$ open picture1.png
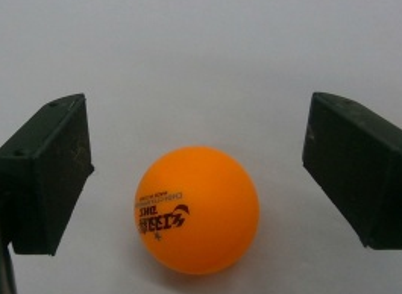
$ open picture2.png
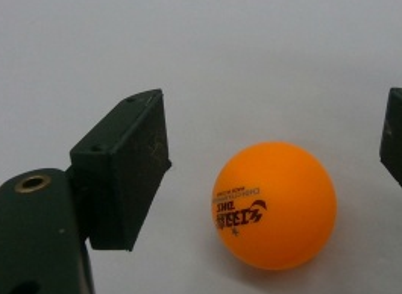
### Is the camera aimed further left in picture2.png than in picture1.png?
yes

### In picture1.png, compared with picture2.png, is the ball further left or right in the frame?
left

